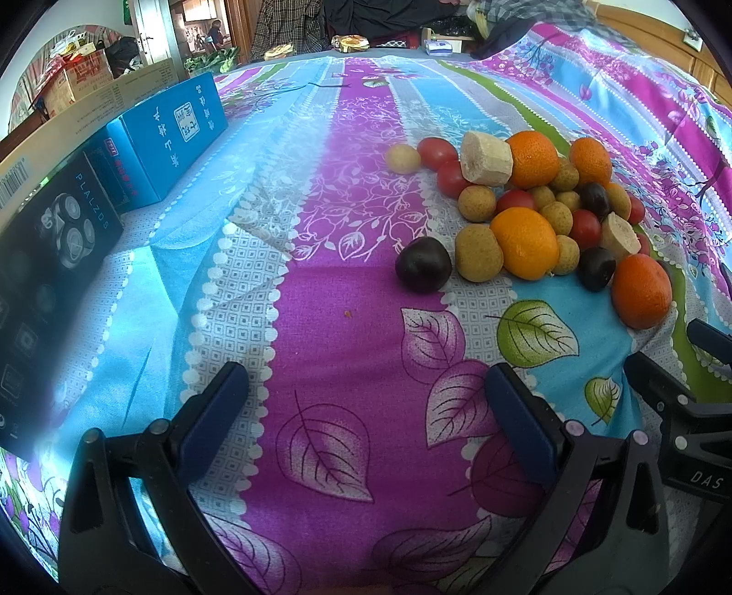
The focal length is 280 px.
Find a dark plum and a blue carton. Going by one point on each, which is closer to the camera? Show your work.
Dark plum: pixel (423, 264), depth ≈ 11.7 cm
Blue carton: pixel (169, 137), depth ≈ 17.6 cm
Comparison: 11.7 < 17.6
Closer: dark plum
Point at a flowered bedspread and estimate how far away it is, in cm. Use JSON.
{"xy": [338, 283], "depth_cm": 12.8}
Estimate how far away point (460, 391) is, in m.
0.10
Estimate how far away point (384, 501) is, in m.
0.07
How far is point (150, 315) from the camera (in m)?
0.11
